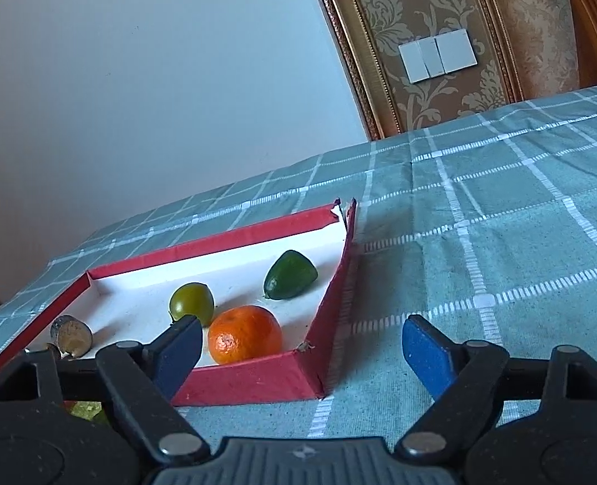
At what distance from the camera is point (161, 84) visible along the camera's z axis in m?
0.88

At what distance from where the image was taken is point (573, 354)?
0.08m

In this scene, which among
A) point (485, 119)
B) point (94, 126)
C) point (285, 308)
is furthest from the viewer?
point (94, 126)

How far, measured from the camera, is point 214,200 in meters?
0.70

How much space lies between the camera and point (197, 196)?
0.77m

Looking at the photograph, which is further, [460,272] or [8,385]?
[460,272]

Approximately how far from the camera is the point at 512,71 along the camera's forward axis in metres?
0.83

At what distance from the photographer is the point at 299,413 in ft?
0.65

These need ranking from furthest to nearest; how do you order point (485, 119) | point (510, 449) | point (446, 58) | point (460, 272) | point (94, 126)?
point (94, 126), point (446, 58), point (485, 119), point (460, 272), point (510, 449)

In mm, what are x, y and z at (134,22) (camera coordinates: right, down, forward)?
(-392, -516, 830)

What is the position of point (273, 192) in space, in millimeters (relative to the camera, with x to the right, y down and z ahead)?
(-36, -72, 599)

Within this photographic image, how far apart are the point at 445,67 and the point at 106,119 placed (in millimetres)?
809

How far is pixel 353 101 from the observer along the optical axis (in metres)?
0.88

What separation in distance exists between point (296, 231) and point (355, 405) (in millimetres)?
204

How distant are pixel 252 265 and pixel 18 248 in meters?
1.01

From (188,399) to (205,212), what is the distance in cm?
44.4

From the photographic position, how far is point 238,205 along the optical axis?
607mm

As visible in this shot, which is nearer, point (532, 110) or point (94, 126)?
point (532, 110)

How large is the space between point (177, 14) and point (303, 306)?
2.718 ft

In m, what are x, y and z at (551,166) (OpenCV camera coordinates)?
(0.244, -0.071, 0.342)

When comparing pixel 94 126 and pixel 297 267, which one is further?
pixel 94 126

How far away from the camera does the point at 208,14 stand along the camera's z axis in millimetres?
823

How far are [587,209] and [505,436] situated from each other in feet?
0.91
